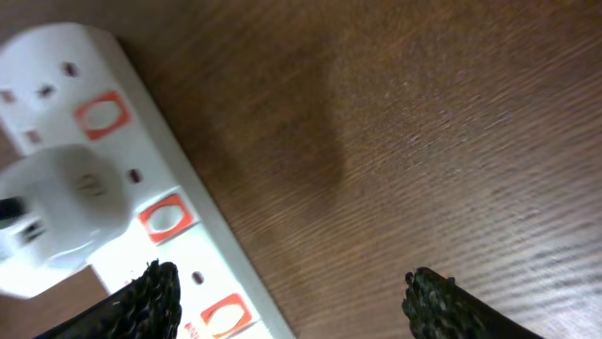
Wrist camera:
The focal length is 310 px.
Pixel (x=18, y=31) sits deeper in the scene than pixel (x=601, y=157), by 54 mm.
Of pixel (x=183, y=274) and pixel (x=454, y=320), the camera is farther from pixel (x=183, y=274).
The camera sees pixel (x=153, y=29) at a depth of 150 mm.
